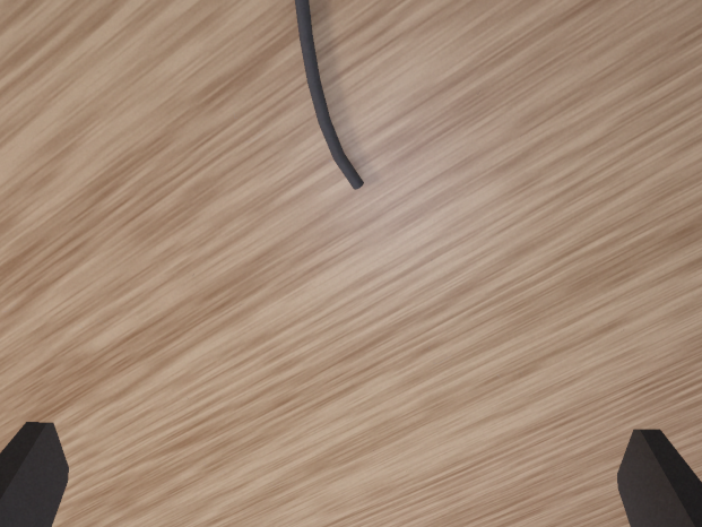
In this picture, how far from the camera is pixel x=182, y=452, in meters?
0.485 m.
Tell me the distance from the viewpoint to pixel x=273, y=472. (Unit: meters)
0.500 m.
How far off is pixel x=355, y=330 from whoever took this picture, in meters?
0.425 m.
How far would I have to move to get from pixel x=273, y=472 to pixel x=123, y=262 in a straight line, in meters?
0.205 m.
How far do you reckon pixel x=217, y=292 is from pixel x=479, y=115, in meters?
0.186 m.
Is pixel x=217, y=292 nearer to the camera than pixel x=479, y=115, or the other way round?
Pixel x=479, y=115.
does pixel x=605, y=72 sit further than 0.49 m away from the lens
Yes or no?
No.
Quick check: how far is pixel x=605, y=72 from pixel x=182, y=452, in meters?
0.375 m.
